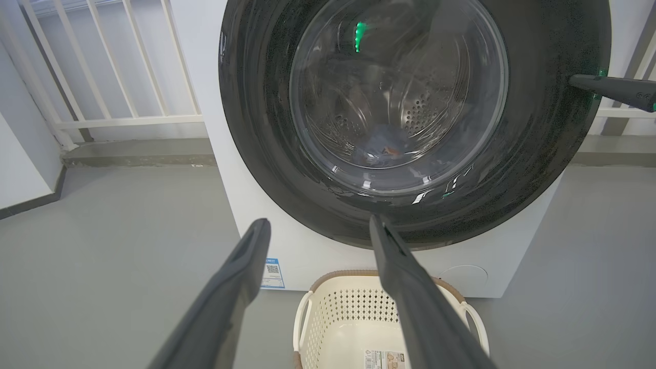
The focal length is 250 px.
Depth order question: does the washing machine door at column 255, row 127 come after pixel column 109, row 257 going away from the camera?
no
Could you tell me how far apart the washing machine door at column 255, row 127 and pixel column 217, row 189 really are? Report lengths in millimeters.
769 mm
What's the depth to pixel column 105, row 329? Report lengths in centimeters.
54.4 cm
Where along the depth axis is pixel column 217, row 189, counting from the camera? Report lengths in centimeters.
103.6 cm
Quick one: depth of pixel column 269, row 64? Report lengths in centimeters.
33.2 cm
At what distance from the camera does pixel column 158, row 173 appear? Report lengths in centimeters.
120.4 cm
